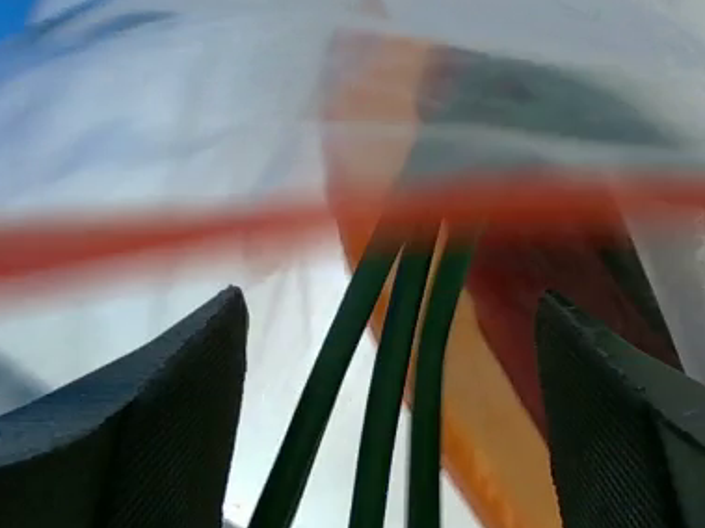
How far off is pixel column 359, row 408 from whoever took this picture?
roughly 31.6 cm
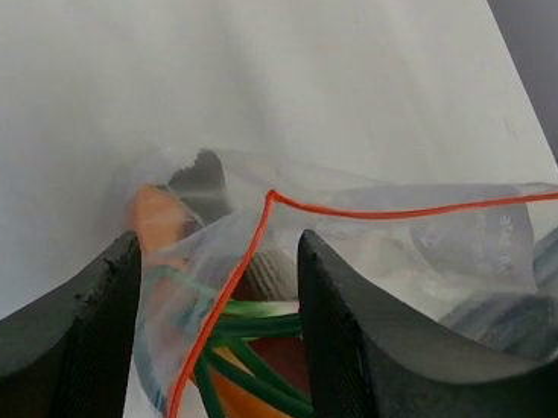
How far off is pixel column 447, row 139 from whoever took this picture?
roughly 64.5 cm
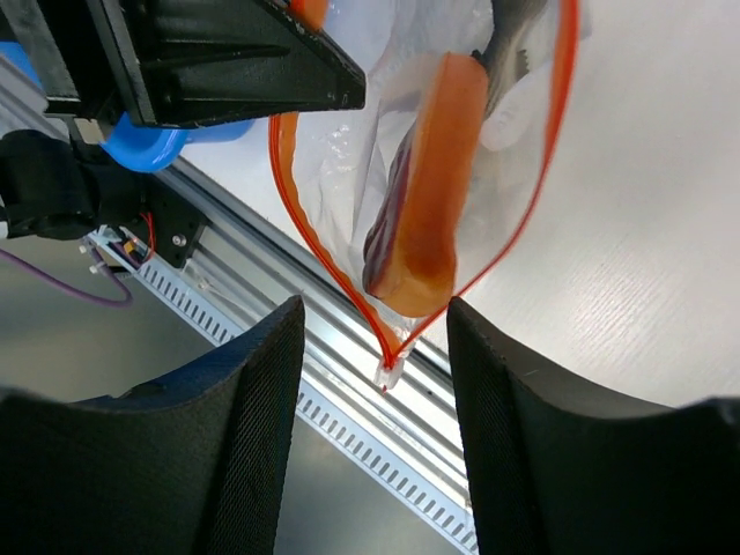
How far off is pixel column 228, row 249 from whoever took this picture?
roughly 49.2 cm
